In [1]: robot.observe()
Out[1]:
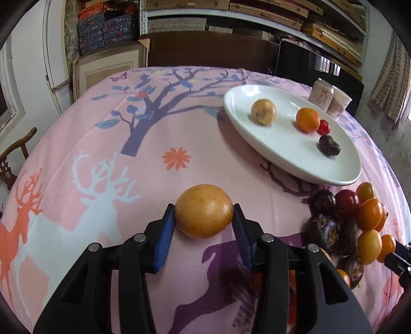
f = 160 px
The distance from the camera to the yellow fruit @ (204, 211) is 10.1 centimetres.
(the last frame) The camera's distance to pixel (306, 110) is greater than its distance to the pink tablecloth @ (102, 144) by 2.8 centimetres.
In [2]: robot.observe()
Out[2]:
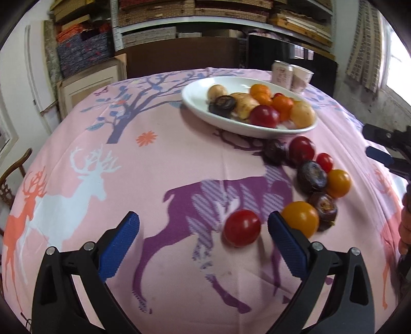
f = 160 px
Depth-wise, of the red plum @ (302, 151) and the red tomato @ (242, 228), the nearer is the red tomato.
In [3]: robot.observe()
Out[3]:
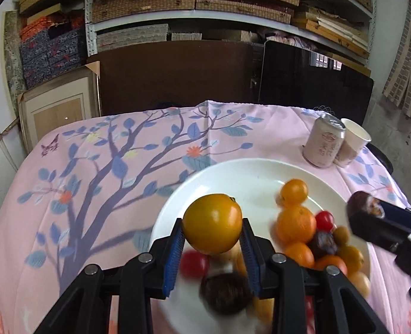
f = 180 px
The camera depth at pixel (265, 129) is 37.3 centimetres.
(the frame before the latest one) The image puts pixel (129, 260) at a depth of 10.8 centimetres.
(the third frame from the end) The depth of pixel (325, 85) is 27.2 centimetres.
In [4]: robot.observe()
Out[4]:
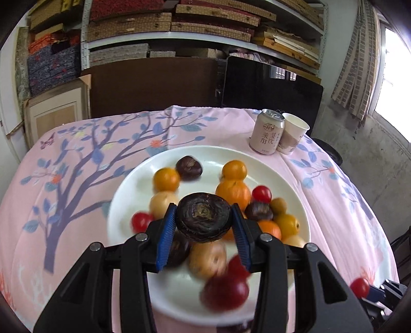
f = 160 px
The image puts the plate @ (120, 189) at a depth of 17.9 centimetres.
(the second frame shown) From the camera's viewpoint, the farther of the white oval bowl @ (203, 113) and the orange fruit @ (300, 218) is the white oval bowl.
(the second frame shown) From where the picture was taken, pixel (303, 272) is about 5.4 centimetres away.
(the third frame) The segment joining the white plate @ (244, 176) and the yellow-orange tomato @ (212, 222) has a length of 15.6 centimetres.
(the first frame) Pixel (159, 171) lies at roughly 16.3 centimetres from the camera.
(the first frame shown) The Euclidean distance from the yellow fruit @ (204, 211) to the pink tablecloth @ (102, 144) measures 17.2 centimetres.
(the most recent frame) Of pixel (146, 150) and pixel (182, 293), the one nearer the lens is pixel (182, 293).
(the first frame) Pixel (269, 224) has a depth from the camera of 13.2 centimetres.
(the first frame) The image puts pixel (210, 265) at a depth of 10.8 centimetres.
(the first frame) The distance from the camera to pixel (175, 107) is 24.9 centimetres.
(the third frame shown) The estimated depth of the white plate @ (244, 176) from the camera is 24.2 centimetres.
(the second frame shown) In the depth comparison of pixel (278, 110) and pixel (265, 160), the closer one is pixel (265, 160).
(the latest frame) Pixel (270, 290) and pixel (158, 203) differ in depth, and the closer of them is pixel (270, 290).
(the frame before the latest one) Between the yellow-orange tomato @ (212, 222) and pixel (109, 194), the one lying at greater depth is pixel (109, 194).
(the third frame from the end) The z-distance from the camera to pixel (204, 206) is 14.8 centimetres.
